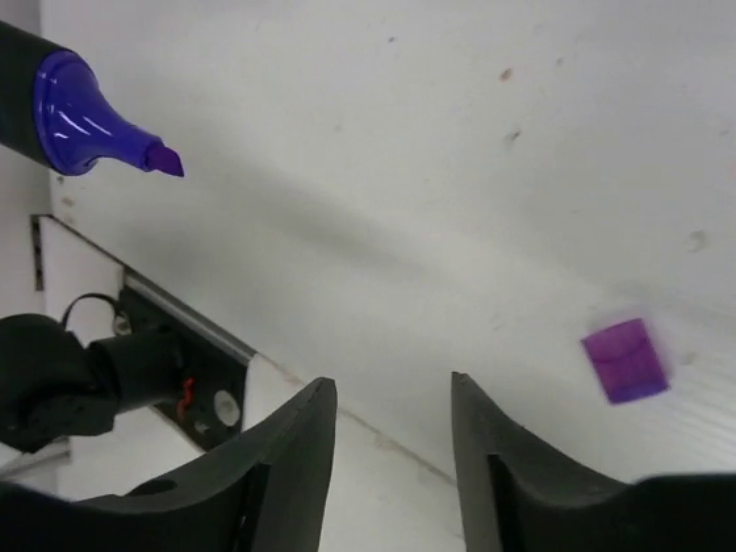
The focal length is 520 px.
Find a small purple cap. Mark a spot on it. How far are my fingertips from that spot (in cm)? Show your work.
Where the fingertips would meet: at (393, 386), depth ≈ 14.9 cm
Small purple cap: at (621, 351), depth ≈ 21.7 cm
Forward = object depth - fingertip depth = 21.7 - 14.9 = 6.8 cm
Right of the fingertips ≈ 9.3 cm
Down from the fingertips ≈ -0.6 cm
Straight-line distance = √(forward² + right² + down²) = √(6.8² + 9.3² + (-0.6)²) = 11.5 cm
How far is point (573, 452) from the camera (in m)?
0.24
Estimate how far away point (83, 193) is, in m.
0.51
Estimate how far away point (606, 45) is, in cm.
20.0
